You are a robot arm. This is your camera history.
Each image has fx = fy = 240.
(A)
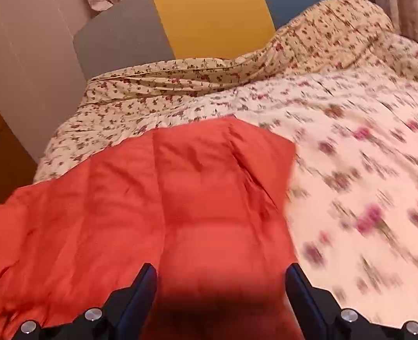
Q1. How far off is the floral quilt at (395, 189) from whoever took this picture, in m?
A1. 0.170m

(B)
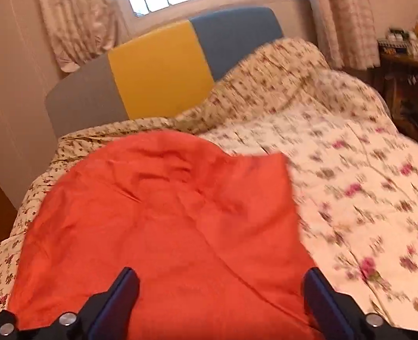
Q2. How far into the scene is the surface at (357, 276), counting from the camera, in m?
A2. 0.156m

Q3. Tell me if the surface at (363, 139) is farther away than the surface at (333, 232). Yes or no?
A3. yes

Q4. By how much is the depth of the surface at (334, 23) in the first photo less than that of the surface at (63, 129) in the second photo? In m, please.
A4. 0.274m

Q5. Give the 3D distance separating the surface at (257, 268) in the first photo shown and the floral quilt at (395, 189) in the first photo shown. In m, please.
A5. 0.156m

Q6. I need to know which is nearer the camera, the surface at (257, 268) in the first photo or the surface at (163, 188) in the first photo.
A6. the surface at (257, 268) in the first photo

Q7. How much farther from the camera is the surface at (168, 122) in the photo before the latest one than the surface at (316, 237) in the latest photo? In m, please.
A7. 0.306m

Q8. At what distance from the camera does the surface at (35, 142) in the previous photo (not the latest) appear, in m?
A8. 1.424m

